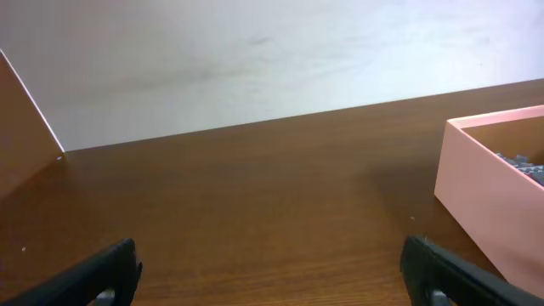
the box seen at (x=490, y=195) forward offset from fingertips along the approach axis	12.5 cm
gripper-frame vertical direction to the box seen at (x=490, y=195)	down
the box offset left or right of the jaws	18.7 cm to the right
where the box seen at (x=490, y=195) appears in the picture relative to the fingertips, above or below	above
